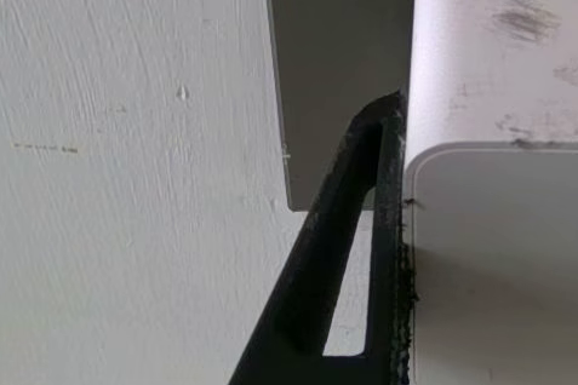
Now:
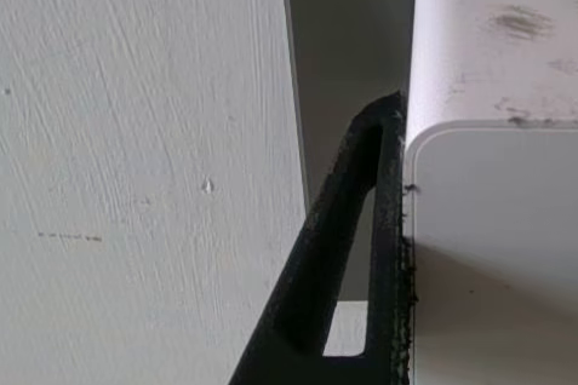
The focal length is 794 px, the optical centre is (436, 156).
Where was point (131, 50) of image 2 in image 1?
out of view
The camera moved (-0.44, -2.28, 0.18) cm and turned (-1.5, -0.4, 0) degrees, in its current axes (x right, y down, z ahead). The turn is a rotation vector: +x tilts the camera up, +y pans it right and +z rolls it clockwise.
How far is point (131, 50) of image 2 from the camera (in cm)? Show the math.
In image 1: out of view, so can't triangulate
Estimated depth ≈ 14.0 cm
